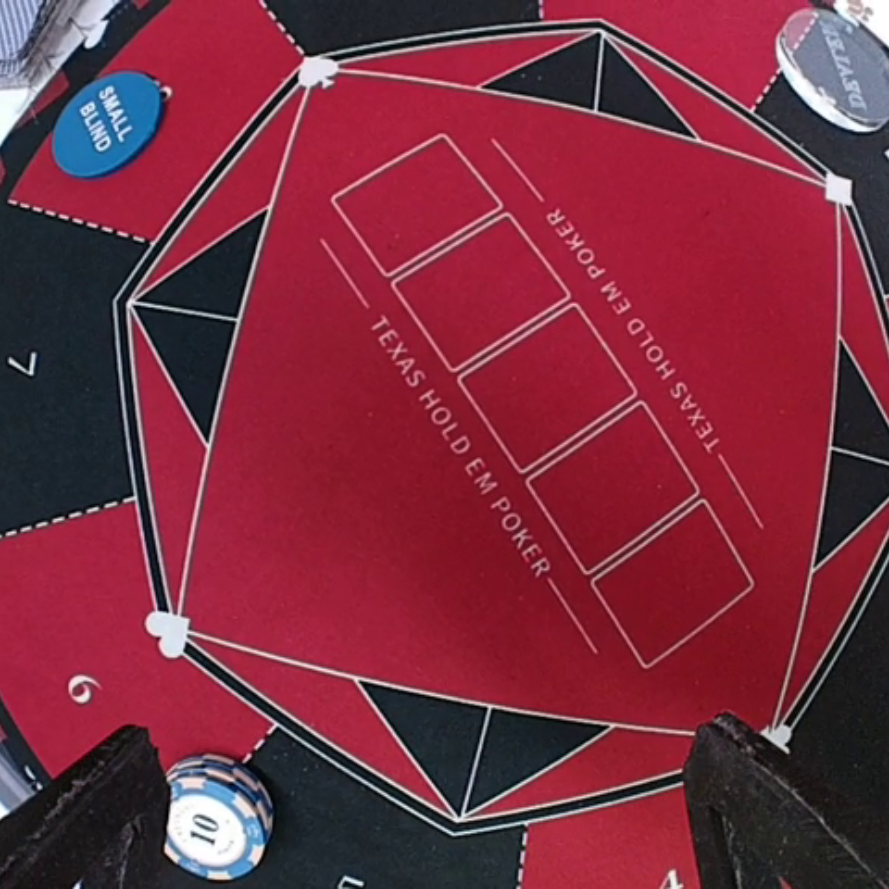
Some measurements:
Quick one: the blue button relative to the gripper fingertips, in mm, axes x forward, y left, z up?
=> 109, 120, 175
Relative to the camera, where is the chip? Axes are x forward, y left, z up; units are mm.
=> 169, 64, -121
